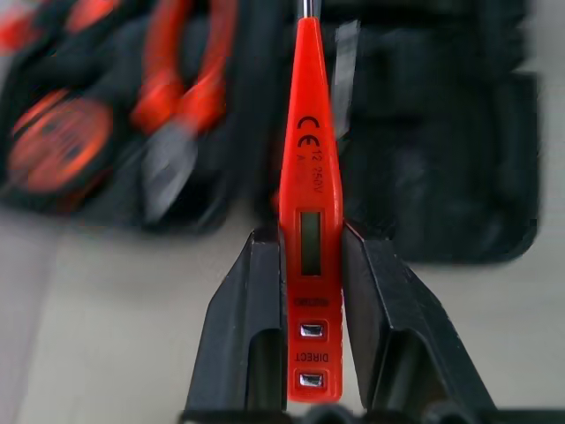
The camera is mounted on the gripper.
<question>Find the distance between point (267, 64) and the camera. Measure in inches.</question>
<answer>7.4 inches from the camera.</answer>
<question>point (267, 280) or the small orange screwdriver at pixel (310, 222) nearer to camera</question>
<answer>Going with point (267, 280).</answer>
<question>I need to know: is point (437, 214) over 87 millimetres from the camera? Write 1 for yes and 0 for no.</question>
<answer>1</answer>
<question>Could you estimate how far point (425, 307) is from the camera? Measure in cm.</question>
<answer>Roughly 6.3 centimetres.</answer>
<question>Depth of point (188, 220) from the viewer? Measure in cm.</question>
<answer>That's 17.4 centimetres.</answer>
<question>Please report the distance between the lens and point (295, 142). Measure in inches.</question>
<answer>3.6 inches from the camera.</answer>
